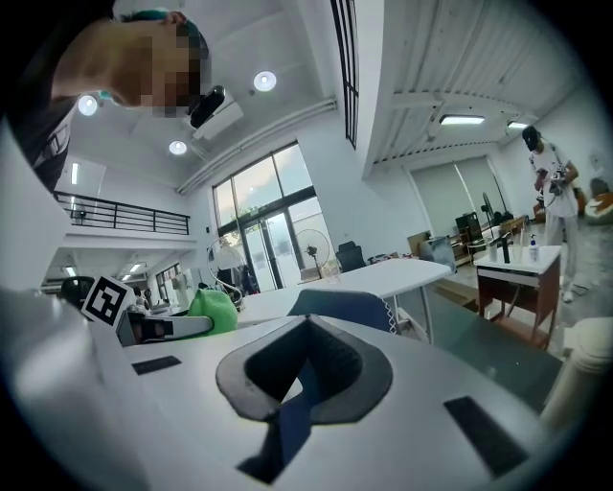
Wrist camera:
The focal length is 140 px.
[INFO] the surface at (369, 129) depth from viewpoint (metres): 1.74
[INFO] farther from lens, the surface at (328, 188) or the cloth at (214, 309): surface at (328, 188)
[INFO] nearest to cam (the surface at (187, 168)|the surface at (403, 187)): surface at (403, 187)
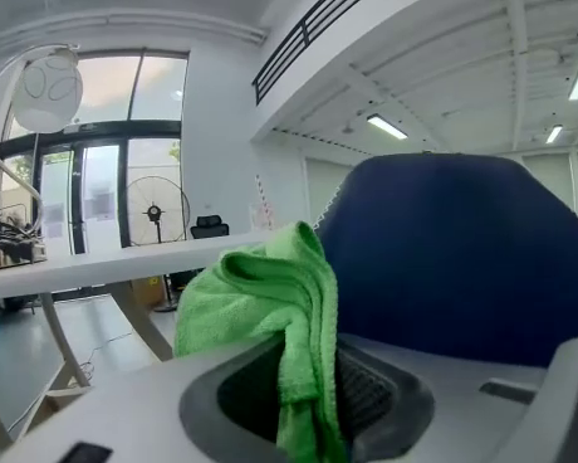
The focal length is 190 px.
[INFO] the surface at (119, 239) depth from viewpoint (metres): 2.36
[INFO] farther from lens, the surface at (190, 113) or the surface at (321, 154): surface at (321, 154)
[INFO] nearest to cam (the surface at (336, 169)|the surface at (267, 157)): surface at (267, 157)
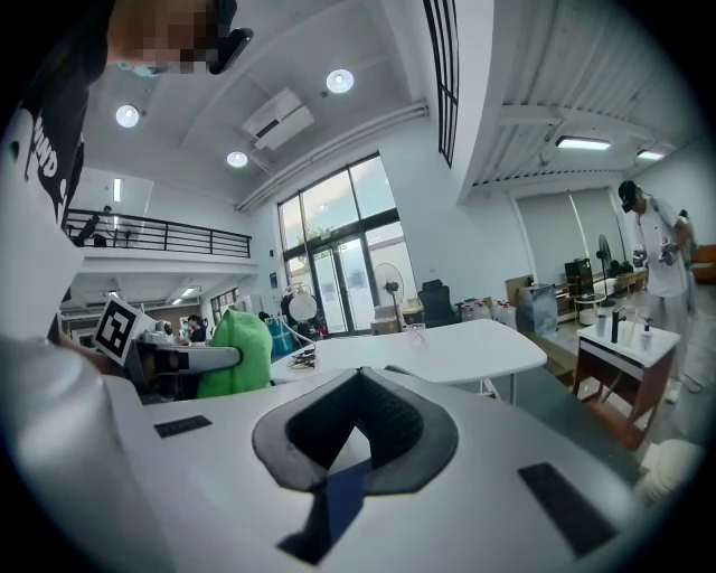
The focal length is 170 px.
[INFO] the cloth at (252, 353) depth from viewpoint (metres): 0.19
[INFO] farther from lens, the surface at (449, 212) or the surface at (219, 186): surface at (219, 186)
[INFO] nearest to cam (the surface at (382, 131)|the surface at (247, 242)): surface at (382, 131)
